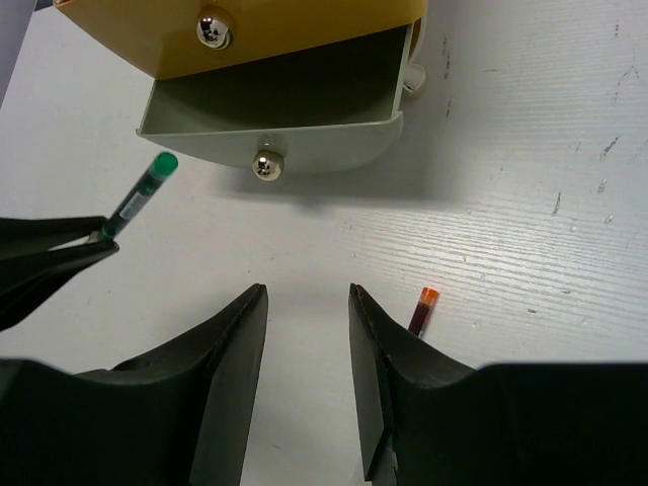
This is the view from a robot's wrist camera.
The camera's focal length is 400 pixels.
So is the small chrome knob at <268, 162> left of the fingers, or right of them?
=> left
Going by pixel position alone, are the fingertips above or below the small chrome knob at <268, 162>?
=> below
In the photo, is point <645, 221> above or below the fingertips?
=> above
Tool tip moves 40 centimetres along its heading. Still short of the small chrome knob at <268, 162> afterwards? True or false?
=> false
